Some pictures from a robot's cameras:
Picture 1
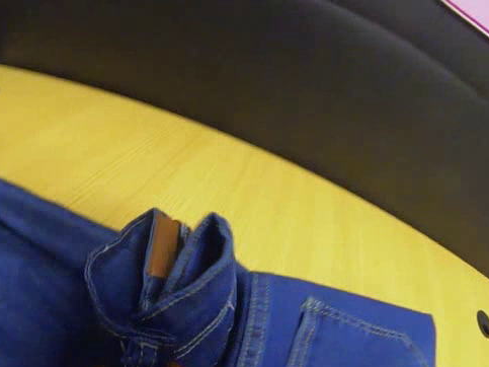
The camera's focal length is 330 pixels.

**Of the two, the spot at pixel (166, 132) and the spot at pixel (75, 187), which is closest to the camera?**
The spot at pixel (75, 187).

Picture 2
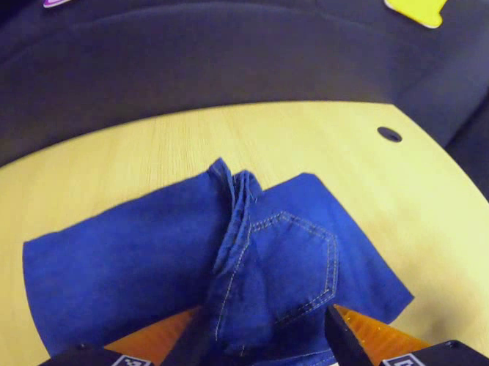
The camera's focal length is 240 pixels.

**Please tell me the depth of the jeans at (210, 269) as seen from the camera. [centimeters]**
18.1 cm.

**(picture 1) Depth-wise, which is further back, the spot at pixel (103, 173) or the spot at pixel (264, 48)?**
The spot at pixel (264, 48).

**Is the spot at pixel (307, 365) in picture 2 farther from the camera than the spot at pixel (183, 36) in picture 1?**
No.

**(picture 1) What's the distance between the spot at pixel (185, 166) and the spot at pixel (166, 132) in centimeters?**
7.7 cm.

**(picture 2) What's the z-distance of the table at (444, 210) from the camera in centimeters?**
26.1 cm.

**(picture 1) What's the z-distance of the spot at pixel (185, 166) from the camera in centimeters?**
34.6 cm.

